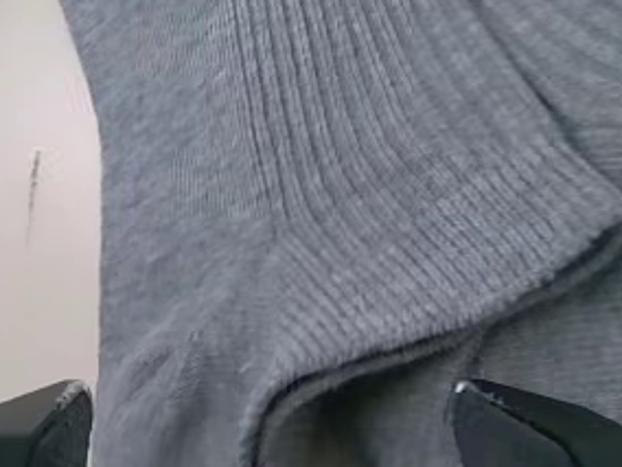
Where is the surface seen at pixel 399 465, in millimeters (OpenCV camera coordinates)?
(11, 30, 110)

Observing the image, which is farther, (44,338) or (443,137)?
(44,338)

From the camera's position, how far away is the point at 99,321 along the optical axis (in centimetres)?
15.6

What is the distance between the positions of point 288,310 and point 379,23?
1.85 inches

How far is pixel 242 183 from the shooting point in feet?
0.46

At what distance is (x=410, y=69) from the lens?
0.13 metres

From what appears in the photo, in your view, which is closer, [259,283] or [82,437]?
[82,437]

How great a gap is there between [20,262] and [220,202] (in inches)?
2.34

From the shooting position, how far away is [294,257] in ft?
0.42

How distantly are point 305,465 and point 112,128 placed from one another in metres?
0.09

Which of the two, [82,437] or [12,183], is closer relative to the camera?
[82,437]

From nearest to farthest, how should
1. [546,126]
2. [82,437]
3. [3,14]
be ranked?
[82,437]
[546,126]
[3,14]

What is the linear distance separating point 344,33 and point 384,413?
0.06 meters

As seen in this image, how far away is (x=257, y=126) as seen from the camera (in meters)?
0.14

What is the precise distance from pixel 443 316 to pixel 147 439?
5.6 cm

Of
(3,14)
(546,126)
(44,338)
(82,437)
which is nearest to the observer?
(82,437)

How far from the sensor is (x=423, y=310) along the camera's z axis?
0.11 m

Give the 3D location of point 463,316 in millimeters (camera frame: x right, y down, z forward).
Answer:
(18, 10, 105)

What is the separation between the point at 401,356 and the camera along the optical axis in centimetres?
10.8

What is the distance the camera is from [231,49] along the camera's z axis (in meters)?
0.15

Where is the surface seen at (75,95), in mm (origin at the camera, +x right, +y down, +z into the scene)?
(-52, -30, 186)

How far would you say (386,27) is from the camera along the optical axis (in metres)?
0.14

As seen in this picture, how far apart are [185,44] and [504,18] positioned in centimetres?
6.4
